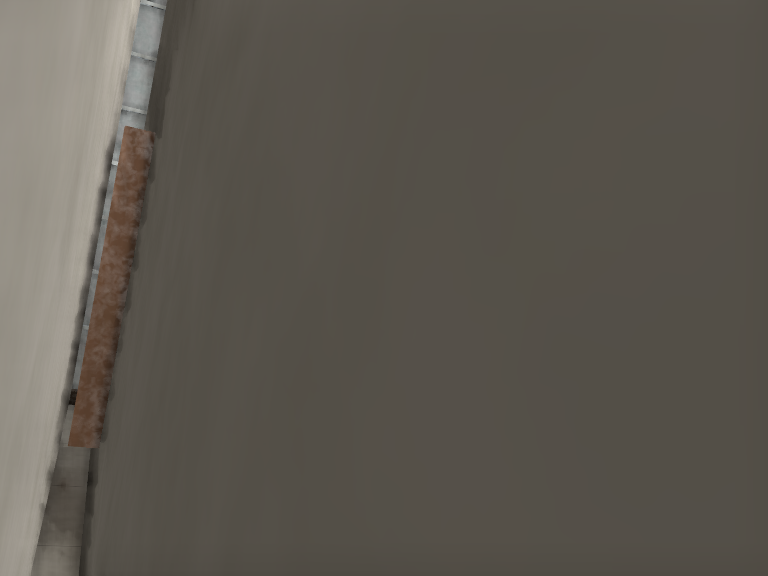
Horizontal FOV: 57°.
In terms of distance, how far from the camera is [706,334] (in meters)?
0.114

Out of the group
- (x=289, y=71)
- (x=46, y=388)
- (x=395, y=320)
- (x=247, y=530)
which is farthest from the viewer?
(x=46, y=388)

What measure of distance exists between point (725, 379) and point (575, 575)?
1.95 inches

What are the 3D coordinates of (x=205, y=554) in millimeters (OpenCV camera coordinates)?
(-115, 172, 456)

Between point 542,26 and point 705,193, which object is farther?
point 542,26

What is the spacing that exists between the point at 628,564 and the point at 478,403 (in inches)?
2.37

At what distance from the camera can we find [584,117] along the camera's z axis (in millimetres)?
154

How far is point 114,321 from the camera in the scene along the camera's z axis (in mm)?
2407

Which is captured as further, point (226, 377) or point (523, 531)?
point (226, 377)

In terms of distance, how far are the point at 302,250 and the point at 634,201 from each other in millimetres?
239

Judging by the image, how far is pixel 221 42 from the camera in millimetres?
890

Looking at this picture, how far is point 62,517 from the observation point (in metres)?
2.640

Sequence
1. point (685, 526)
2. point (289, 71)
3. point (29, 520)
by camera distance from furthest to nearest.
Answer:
point (29, 520), point (289, 71), point (685, 526)

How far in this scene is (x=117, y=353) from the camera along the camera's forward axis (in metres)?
2.308

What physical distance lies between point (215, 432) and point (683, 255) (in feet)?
1.385

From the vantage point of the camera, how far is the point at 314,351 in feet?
1.016

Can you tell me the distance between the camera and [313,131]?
37.6 centimetres

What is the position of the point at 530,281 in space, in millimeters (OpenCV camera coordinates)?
(34, -2, 163)

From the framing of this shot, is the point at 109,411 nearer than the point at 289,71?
No

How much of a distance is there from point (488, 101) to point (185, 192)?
873 mm

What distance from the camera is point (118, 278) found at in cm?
239.6

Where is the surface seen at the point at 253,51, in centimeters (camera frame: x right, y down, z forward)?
(-11.5, -20.9, 62.5)

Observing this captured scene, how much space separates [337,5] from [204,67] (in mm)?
749
